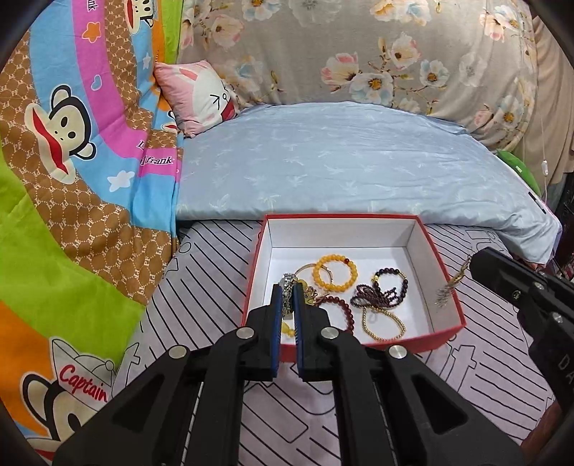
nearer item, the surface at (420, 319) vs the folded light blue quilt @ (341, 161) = The surface at (420, 319).
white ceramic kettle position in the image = No white ceramic kettle in view.
